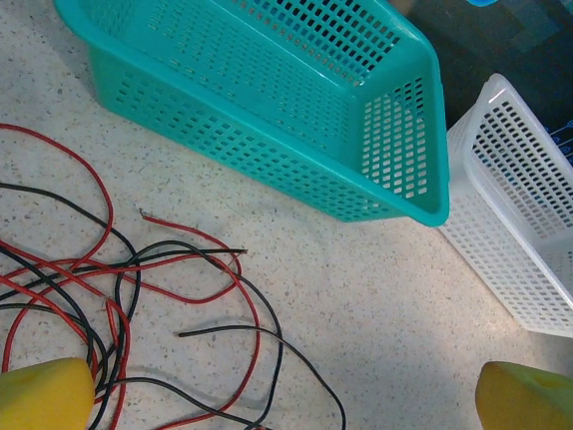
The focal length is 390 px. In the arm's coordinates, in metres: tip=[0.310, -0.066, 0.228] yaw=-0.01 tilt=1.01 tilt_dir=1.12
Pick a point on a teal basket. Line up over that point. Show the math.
Teal basket: pixel (313, 97)
Spot straight below the gripper: (103, 392)
Offset right in the picture ≈ 0.181 m
Offset up in the picture ≈ 0.340 m
Picture right, in the arm's axes = (cos(yaw), sin(yaw)) = (cos(-0.01), sin(-0.01)) = (1.000, -0.010)
Picture up, in the arm's axes = (-sin(yaw), cos(yaw)) = (0.010, 1.000)
Move = offset right * picture right + offset up * picture up = 0.181 * (1.000, -0.010) + 0.340 * (0.010, 1.000) = (0.184, 0.338) m
New position = tip + move = (0.310, -0.066) + (0.184, 0.338) = (0.494, 0.272) m
Length of the move = sqrt(0.184^2 + 0.338^2) = 0.385 m
Already lined up (within 0.02 m)? 0.385 >= 0.02, so no
